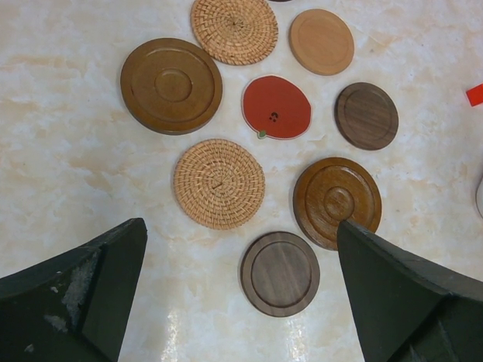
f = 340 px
object width the brown coaster @ (170, 73) ... 11 centimeters
the brown coaster @ (170, 73) camera range ... 37 centimeters
